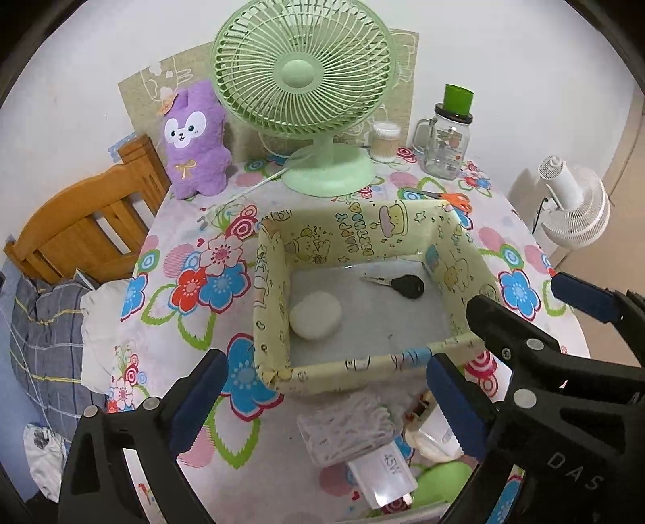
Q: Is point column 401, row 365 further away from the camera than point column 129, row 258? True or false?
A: False
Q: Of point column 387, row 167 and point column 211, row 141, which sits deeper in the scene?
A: point column 387, row 167
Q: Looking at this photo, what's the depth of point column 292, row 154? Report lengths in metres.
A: 0.431
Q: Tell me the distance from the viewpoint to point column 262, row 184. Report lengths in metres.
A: 0.419
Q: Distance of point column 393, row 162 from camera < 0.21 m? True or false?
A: False
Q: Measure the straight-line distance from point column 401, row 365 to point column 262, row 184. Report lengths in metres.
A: 0.394
